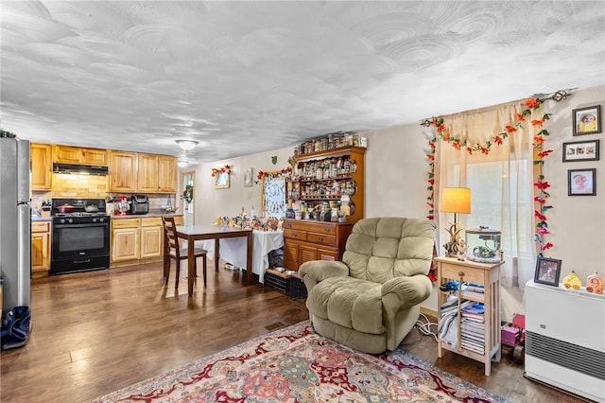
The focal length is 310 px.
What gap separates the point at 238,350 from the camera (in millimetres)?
2568

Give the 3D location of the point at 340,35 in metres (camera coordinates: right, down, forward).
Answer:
(0.22, -0.94, 1.74)

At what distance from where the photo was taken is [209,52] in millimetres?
1947

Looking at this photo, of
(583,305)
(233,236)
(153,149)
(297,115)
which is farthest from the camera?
(153,149)

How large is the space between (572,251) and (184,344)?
3.35 meters

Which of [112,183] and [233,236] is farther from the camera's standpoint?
[112,183]

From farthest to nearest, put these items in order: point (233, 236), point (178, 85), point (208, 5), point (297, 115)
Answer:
point (233, 236) > point (297, 115) > point (178, 85) > point (208, 5)

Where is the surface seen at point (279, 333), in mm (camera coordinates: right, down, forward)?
(-220, 1254, 2902)

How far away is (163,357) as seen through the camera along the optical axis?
2467mm

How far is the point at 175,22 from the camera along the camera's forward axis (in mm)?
1614

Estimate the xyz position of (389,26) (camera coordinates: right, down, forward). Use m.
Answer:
(0.47, -0.94, 1.65)

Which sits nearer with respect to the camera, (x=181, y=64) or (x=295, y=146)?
(x=181, y=64)

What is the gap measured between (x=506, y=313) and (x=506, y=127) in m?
1.73

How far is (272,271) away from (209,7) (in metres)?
3.45

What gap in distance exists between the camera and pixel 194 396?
1.97 meters

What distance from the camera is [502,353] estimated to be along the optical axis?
102 inches

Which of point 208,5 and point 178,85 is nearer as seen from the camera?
point 208,5

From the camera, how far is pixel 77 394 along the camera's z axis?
2.01 meters

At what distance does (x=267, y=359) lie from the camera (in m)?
2.42

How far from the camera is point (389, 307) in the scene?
242 centimetres

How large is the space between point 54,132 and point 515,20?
5281 millimetres

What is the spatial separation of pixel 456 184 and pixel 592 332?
1.56 metres

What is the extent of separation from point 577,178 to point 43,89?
4.46 metres
